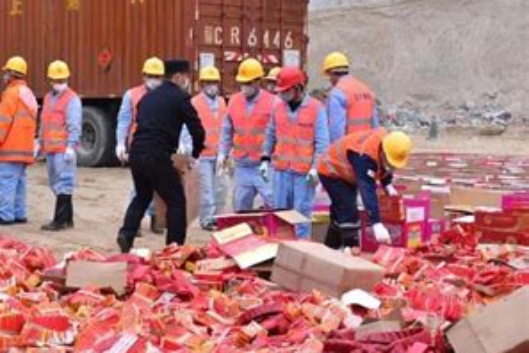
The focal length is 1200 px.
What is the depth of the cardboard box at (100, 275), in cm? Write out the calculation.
Endpoints: (64, 276), (128, 277)
Physical size ≈ 38.6 cm
Size in the image = sqrt((128 - 64)^2 + (277 - 276)^2) = 64 px
Distance = focal length * physical size / size in the image = 1200 * 38.6 / 64 = 723.8 cm
